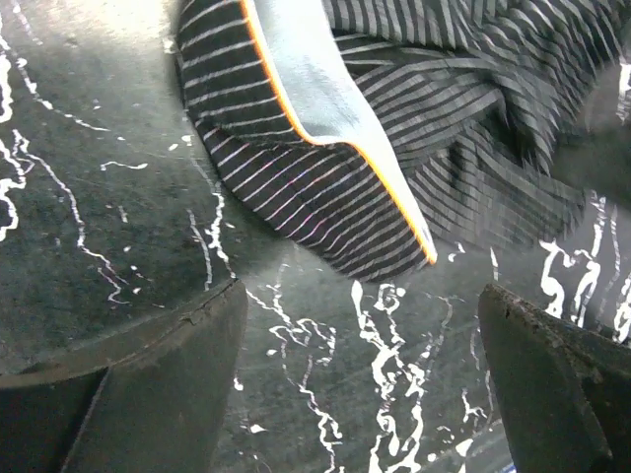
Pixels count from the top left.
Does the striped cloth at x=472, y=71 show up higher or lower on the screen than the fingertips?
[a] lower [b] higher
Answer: b
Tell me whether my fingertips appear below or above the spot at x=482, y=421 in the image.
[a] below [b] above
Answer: b
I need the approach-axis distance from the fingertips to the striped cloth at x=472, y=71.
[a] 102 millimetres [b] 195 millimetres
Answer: a
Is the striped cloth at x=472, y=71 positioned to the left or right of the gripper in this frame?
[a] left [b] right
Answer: b
